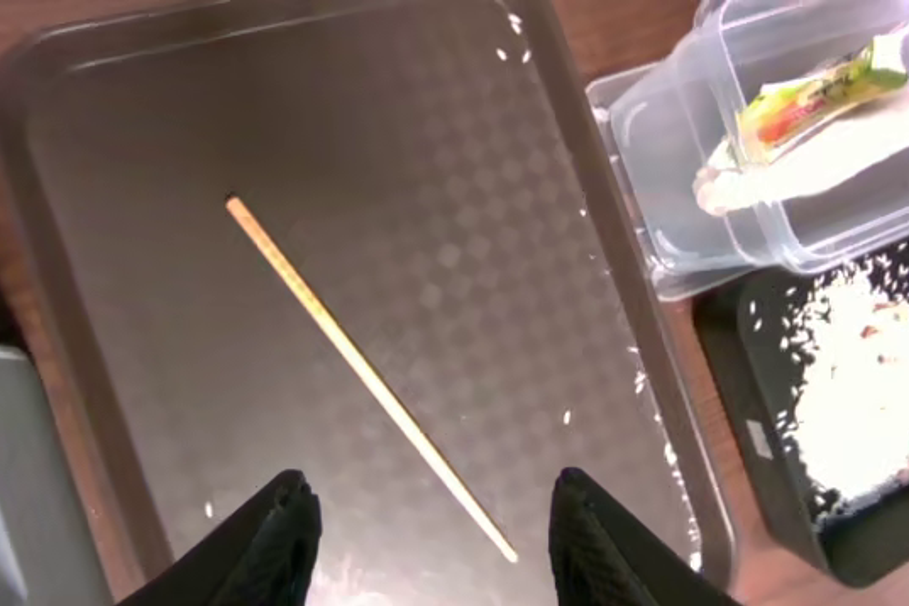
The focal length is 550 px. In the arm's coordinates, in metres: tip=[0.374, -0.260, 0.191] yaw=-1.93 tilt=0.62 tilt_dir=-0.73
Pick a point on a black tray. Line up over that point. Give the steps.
Black tray: pixel (869, 539)
Spot straight below the gripper: (327, 414)
Error right in the picture ≈ 0.323 m
Error up in the picture ≈ -0.077 m
Picture right, in the arm's axes = (cos(yaw), sin(yaw)) = (cos(-1.93), sin(-1.93)) = (-0.352, -0.936)
Picture up, in the arm's axes = (-sin(yaw), cos(yaw)) = (0.936, -0.352)
Move = error right * picture right + error up * picture up = 0.323 * (-0.352, -0.936) + (-0.077) * (0.936, -0.352) = (-0.186, -0.275) m
Goal = tip + move = (0.374, -0.260) + (-0.186, -0.275) = (0.188, -0.535) m
Distance to move = sqrt((-0.186)^2 + (-0.275)^2) = 0.332 m
Lined up before the move (within 0.02 m)? 0.332 >= 0.02, so no
